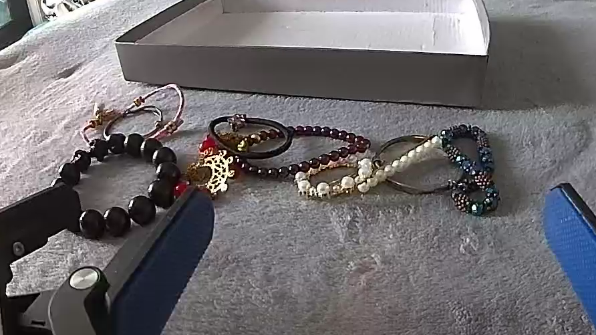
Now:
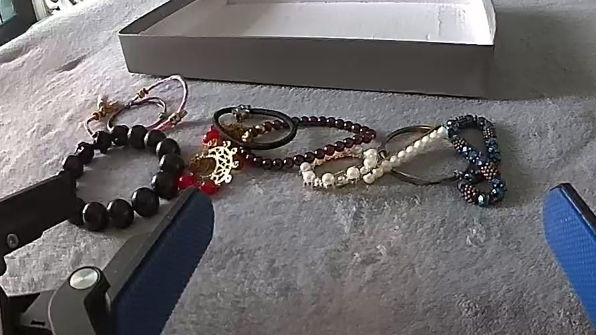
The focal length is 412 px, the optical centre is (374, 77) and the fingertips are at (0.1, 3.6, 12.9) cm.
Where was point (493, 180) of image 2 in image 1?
[486, 189]
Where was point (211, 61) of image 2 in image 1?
[207, 70]
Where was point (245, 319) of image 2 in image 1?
[241, 326]
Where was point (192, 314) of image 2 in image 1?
[189, 321]
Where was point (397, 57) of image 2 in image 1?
[391, 67]
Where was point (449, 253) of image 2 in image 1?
[442, 262]
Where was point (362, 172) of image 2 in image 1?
[357, 181]
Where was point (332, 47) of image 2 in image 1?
[327, 57]
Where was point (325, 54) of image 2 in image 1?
[320, 64]
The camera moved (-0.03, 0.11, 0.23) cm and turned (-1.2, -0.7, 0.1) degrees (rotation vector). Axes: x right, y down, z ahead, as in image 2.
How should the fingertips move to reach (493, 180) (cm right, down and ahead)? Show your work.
Match in image 1: (486, 189)
Lens distortion: small
Corrected for the turn = (486, 189) rotated by (1.2, 0.7, -0.1) degrees = (491, 180)
Shift in x = 491 - 493 = -2 px, too small to triangulate
Depth ~ 18.6 cm
Right of the camera ~ 5.6 cm
Down from the camera ~ 4.9 cm
From the fingertips = (right, down, depth) - fingertips = (5.6, 4.9, 18.6) - (0.1, 3.6, 12.9) = (5.5, 1.3, 5.7) cm
Between the fingers? no
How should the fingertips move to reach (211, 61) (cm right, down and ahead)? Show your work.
Match in image 1: (207, 70)
Lens distortion: small
Corrected for the turn = (207, 70) rotated by (1.2, 0.7, -0.1) degrees = (213, 62)
Shift in x = 213 - 211 = 2 px, too small to triangulate
Depth ~ 28.0 cm
Right of the camera ~ -11.7 cm
Down from the camera ~ -1.1 cm
From the fingertips = (right, down, depth) - fingertips = (-11.7, -1.1, 28.0) - (0.1, 3.6, 12.9) = (-11.8, -4.7, 15.1) cm
Between the fingers? no
